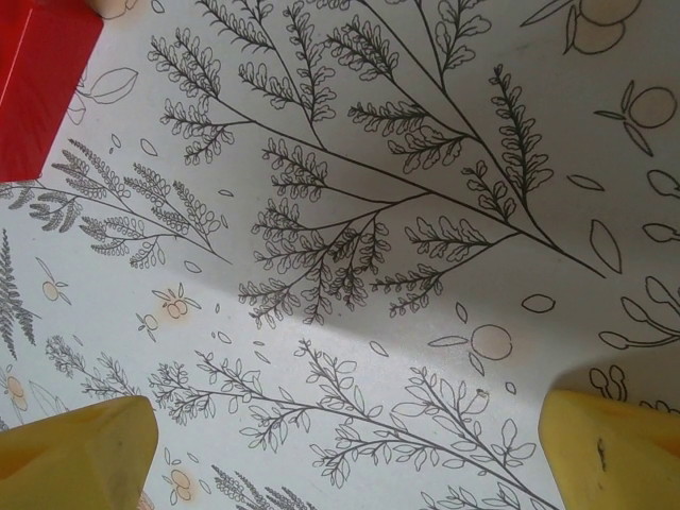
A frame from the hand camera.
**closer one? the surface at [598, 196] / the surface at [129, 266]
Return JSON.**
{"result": "surface at [598, 196]"}

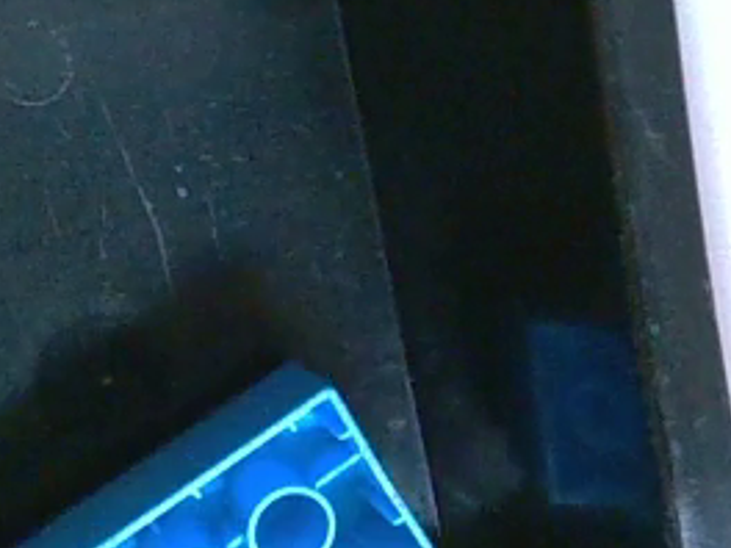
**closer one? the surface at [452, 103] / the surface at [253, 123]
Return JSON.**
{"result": "surface at [452, 103]"}

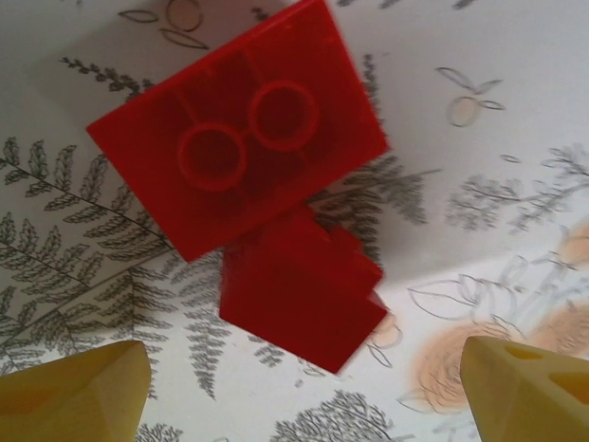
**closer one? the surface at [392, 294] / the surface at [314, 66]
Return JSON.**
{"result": "surface at [314, 66]"}

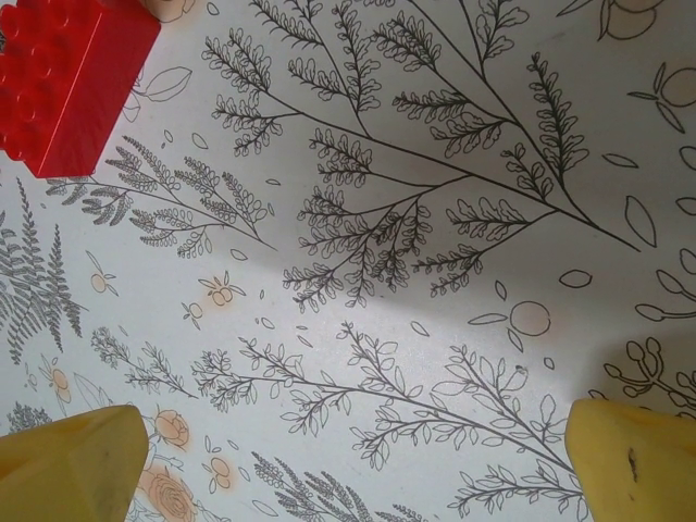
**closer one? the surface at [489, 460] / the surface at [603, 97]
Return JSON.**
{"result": "surface at [603, 97]"}

